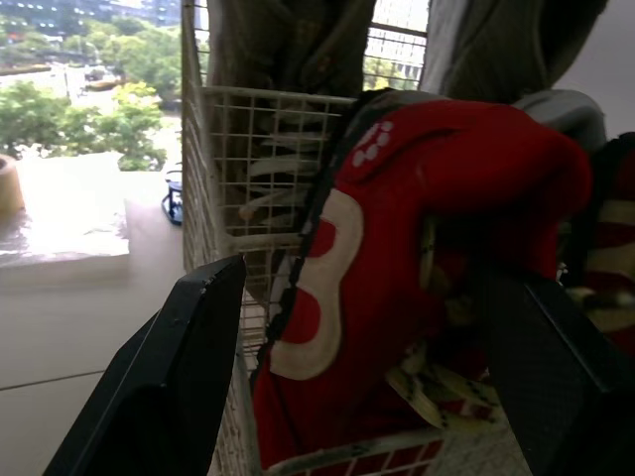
Question: So how far is the spot at pixel <279, 157> from the spot at pixel <71, 245>, in cm?
Answer: 34.8 centimeters

Question: Compare the depth of the spot at pixel <251, 237> and the spot at pixel <331, 17>; which is closer to the camera?
Answer: the spot at pixel <331, 17>

Question: In terms of distance from the camera, does the spot at pixel <571, 361> exceed the spot at pixel <468, 142>?
Answer: nope

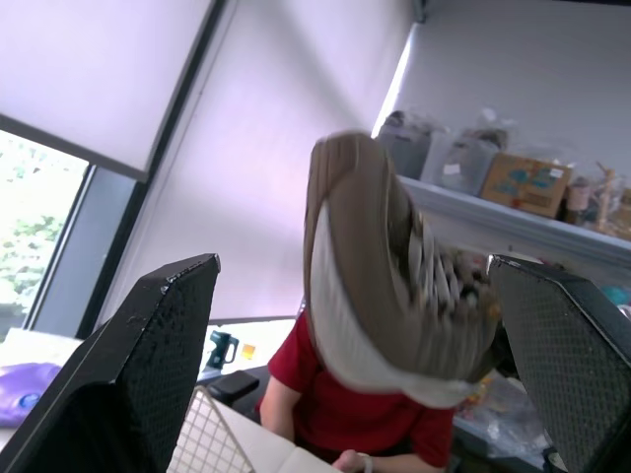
Question: So how far is the spot at pixel <177, 274> from the spot at pixel <181, 61>, in cm?
Answer: 117.8 centimeters

Question: Compare the depth of the spot at pixel <181, 61> and the spot at pixel <188, 392>; which is closer to the camera?
Answer: the spot at pixel <188, 392>

Question: In terms of distance from the camera, does the spot at pixel <88, 125> exceed the spot at pixel <582, 379>?
Answer: yep

